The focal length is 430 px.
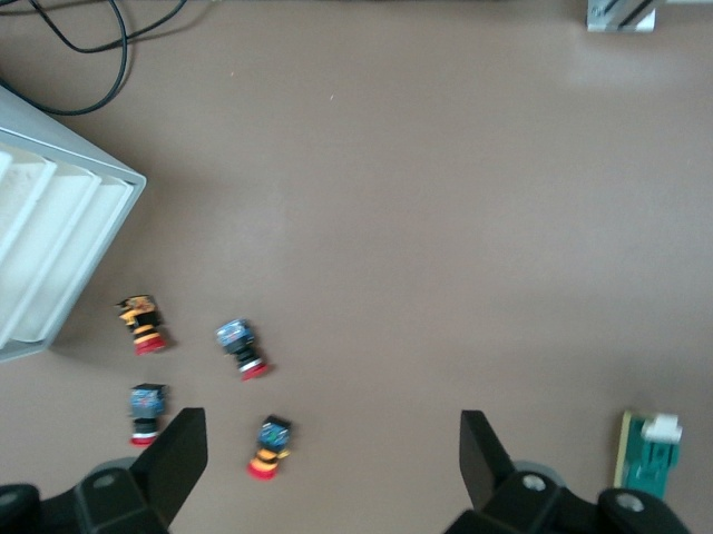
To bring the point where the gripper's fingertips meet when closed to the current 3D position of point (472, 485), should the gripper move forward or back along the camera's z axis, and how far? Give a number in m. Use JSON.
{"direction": "back", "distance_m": 0.031}

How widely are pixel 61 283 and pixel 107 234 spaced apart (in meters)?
0.084

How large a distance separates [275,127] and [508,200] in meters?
0.323

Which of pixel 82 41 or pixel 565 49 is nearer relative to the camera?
pixel 565 49

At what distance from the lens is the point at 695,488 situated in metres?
0.558

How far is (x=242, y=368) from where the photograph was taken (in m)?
0.562

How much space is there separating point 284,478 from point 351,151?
1.490ft

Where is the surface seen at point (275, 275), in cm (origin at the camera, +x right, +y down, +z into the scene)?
(-11.3, 0.5, 58.2)

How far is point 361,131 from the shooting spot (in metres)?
0.570

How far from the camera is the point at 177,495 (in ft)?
0.423

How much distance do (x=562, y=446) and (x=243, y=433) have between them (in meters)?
0.428

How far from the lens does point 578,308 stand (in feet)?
1.837

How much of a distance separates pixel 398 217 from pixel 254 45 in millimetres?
302

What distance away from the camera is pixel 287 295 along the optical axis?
582 millimetres

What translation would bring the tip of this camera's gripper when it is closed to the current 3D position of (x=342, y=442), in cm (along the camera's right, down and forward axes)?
(-1.3, 16.9, 42.0)

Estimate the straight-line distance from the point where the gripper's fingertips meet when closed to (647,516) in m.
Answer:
0.103

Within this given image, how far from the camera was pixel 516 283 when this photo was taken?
0.564 metres

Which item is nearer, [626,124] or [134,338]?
[626,124]

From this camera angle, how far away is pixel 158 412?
1.922ft

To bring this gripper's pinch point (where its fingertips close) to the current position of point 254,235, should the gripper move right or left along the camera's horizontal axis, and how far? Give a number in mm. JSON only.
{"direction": "left", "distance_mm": 132}

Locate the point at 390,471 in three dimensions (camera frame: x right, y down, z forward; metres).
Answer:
(0.041, 0.270, 0.581)

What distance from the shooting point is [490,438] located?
0.418 ft

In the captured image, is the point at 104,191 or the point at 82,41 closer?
the point at 104,191

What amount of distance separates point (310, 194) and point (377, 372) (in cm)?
25.4

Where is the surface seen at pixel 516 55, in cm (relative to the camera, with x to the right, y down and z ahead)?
(20.2, -28.1, 55.5)
